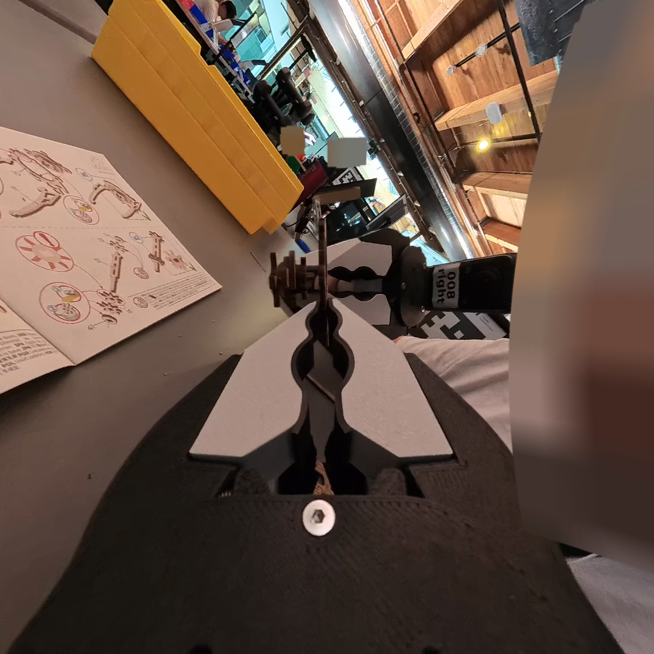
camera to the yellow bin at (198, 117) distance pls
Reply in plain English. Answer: It's roughly 35 cm from the lens.
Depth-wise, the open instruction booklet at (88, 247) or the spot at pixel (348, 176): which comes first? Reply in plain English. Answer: The nearer one is the open instruction booklet at (88, 247).
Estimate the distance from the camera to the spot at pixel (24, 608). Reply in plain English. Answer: The camera is 8 cm from the spot at pixel (24, 608).
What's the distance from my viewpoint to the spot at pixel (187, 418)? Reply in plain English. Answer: Depth: 7 cm.
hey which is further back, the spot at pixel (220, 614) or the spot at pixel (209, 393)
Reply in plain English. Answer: I think the spot at pixel (209, 393).
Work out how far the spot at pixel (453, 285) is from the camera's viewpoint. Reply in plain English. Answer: I'd estimate 24 cm.
